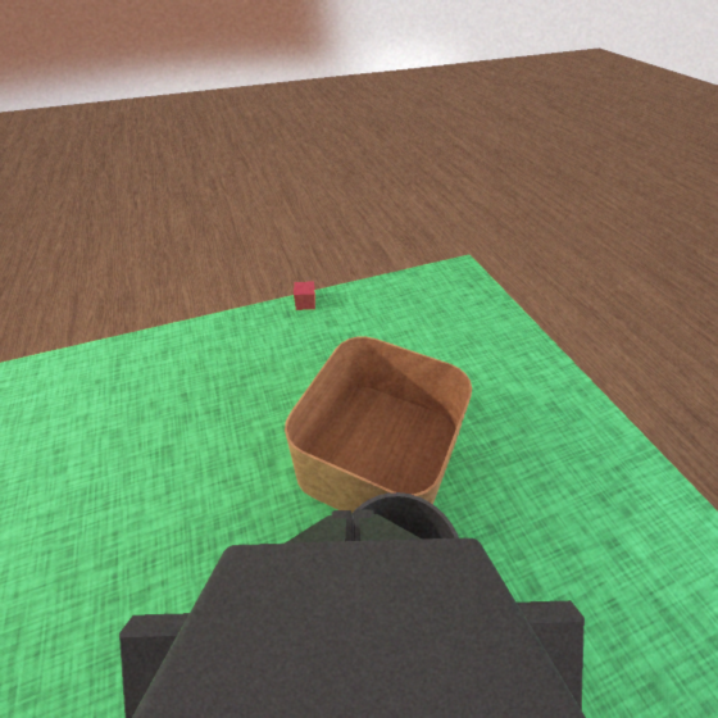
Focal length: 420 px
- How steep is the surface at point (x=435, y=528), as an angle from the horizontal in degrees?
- 90°
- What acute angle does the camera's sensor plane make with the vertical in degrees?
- 48°
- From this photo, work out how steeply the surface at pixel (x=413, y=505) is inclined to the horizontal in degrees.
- 89°
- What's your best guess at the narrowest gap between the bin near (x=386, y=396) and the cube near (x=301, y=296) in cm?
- 15.7 cm
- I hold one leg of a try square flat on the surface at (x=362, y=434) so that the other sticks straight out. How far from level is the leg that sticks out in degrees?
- 90°
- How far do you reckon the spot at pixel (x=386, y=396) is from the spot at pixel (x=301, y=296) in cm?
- 19.8 cm
